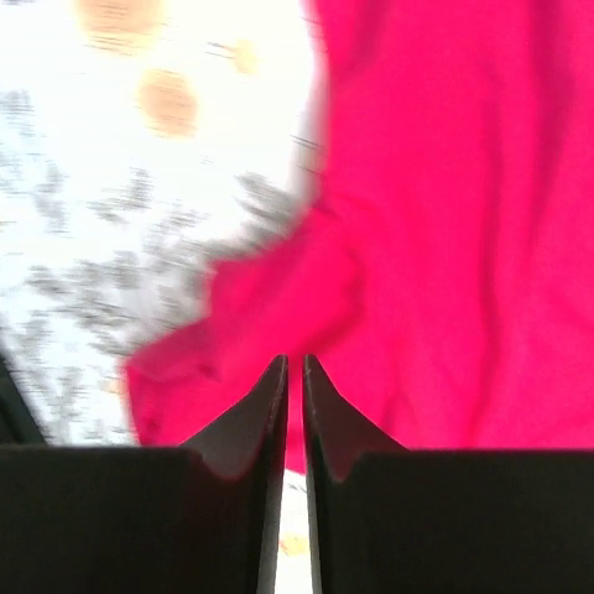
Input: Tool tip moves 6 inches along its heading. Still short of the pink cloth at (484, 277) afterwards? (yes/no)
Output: no
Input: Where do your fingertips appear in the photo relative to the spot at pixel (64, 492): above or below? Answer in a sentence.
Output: The fingertips appear above the spot at pixel (64, 492) in the photo.
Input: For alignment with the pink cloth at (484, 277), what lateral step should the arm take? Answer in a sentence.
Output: The lateral offset of the pink cloth at (484, 277) from the gripper fingertips is 88 millimetres right.
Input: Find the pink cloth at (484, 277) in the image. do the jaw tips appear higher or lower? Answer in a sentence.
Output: In the image, the jaw tips appear lower than the pink cloth at (484, 277).
